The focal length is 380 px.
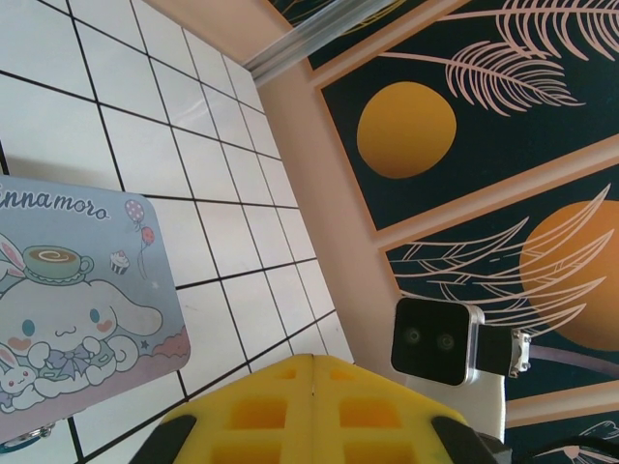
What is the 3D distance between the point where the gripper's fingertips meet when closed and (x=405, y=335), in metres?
0.125

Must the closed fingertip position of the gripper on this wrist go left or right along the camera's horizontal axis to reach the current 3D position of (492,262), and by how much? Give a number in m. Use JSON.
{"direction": "right", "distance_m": 0.313}

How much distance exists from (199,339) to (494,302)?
501 millimetres

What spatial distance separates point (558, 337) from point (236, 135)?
0.610 meters

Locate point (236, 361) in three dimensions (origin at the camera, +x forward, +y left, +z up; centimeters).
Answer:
(41.8, 7.8, -13.9)

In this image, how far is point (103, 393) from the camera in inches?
8.06

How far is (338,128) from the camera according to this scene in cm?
75.4

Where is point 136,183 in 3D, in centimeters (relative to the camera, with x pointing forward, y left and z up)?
(38.7, 17.3, 5.2)

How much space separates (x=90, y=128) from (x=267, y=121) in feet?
1.487

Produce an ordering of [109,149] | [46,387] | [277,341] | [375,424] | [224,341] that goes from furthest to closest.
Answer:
1. [277,341]
2. [224,341]
3. [109,149]
4. [46,387]
5. [375,424]

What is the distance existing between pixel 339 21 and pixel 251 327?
0.601m

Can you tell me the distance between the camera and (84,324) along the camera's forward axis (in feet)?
0.687

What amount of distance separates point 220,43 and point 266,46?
120 mm

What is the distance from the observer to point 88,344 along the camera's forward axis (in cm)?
20.7

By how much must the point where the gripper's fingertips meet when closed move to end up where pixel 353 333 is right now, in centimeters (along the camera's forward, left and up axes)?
(62.6, -8.5, -15.4)

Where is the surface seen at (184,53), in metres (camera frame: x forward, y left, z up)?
(0.565, 0.183, 0.268)

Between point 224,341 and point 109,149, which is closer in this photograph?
point 109,149

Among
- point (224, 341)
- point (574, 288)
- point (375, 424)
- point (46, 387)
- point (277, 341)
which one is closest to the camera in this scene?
point (375, 424)

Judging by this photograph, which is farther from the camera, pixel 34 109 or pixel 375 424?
pixel 34 109

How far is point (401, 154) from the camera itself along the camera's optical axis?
705 mm

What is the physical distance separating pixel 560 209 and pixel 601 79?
8.01 inches

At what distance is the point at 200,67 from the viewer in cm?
59.3

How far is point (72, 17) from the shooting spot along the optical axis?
0.390 metres

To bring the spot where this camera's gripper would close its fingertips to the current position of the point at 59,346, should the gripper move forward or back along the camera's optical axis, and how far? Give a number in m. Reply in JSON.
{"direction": "forward", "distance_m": 0.100}

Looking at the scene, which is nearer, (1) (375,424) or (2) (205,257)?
(1) (375,424)

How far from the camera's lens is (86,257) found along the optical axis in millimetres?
224

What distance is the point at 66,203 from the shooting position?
0.738 feet
